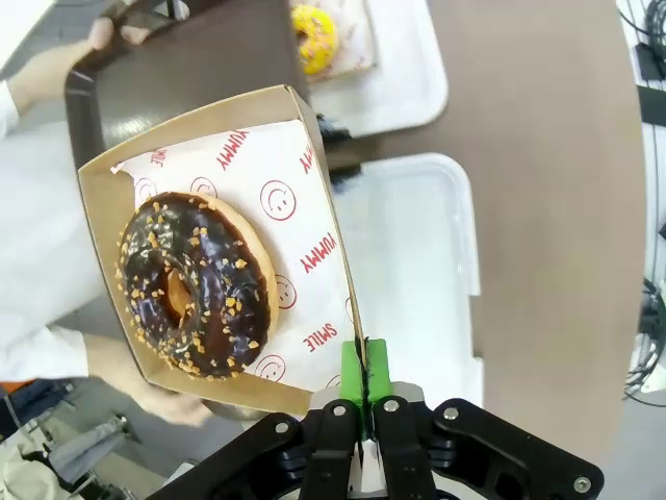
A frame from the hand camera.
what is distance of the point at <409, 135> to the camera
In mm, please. Its depth is about 445 mm.
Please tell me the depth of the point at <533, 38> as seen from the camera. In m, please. Around 0.351 m.
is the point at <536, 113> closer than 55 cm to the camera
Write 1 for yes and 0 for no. 1
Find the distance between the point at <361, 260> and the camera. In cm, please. The depth is 51.8 cm.
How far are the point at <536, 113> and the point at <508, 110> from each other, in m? About 0.035 m.
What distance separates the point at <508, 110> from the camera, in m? It's 0.393 m away.
